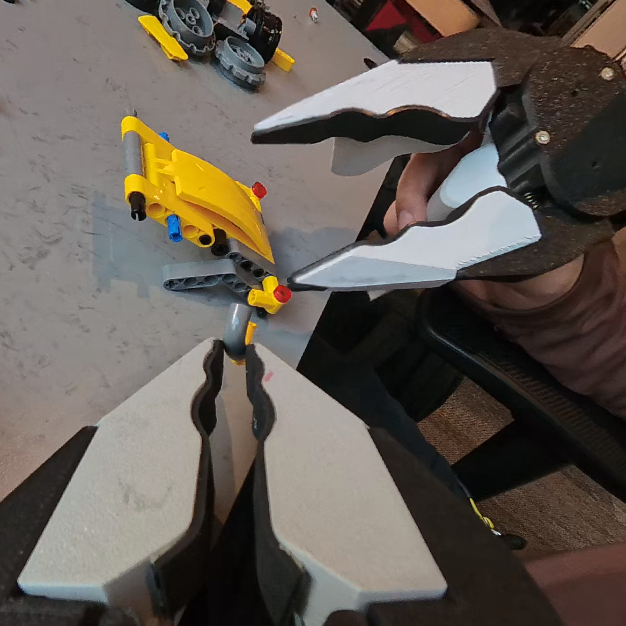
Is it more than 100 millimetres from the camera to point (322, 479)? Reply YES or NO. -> NO
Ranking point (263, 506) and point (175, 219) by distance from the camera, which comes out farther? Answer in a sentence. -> From the camera's viewpoint, the farther of point (263, 506) and point (175, 219) is point (175, 219).
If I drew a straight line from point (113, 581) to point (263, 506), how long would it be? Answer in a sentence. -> The distance of point (113, 581) from point (263, 506) is about 28 millimetres.
